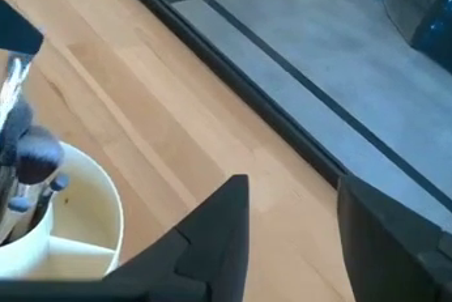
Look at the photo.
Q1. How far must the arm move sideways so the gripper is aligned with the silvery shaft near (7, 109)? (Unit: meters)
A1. left by 0.147

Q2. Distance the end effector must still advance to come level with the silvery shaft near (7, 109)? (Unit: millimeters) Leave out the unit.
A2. 124

